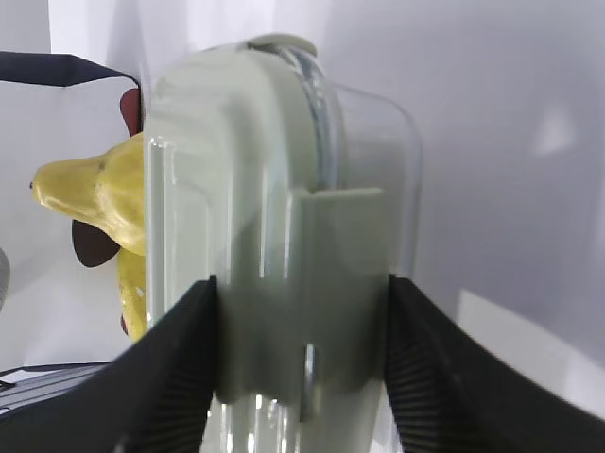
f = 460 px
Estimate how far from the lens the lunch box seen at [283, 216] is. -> 95 mm.
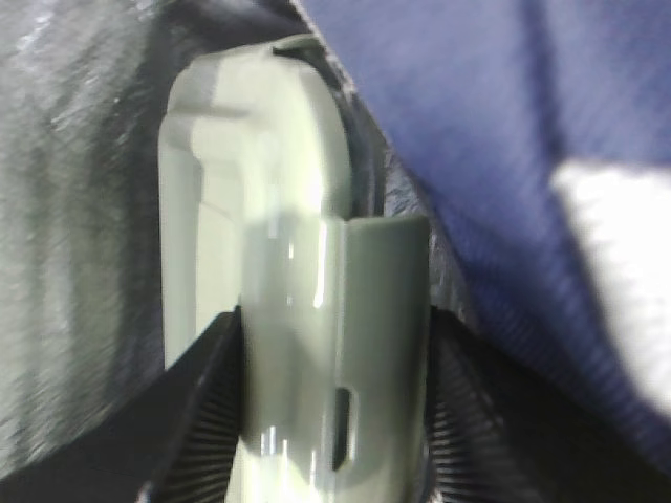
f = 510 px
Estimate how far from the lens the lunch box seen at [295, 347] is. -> 96 mm.
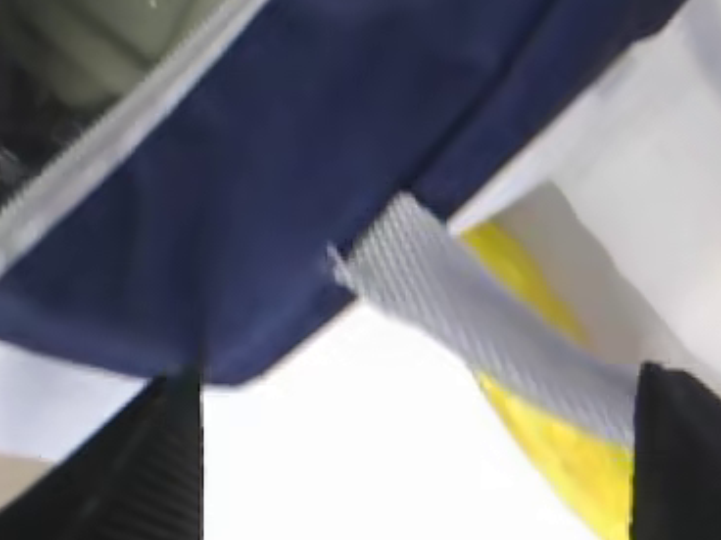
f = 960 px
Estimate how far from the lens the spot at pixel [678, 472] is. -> 101 mm.
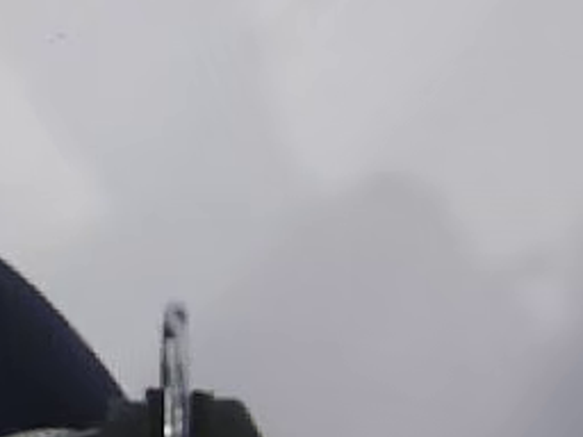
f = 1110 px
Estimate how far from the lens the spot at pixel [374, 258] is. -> 429 mm.
